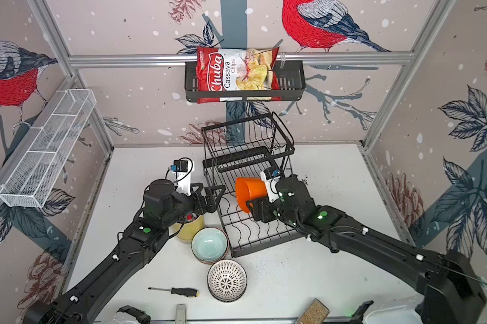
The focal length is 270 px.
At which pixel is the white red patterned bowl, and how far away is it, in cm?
(224, 277), 81.7 cm
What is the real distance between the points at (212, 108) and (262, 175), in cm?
50.1
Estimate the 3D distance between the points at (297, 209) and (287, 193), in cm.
4.2
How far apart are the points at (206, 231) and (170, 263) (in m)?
0.156
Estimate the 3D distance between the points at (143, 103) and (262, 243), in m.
0.727
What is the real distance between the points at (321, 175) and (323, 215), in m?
0.563
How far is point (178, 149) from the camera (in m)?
1.252
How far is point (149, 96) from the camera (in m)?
1.093
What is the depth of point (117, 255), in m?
0.521
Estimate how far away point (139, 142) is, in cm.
126.4
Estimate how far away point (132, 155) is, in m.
1.218
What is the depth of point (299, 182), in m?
0.620
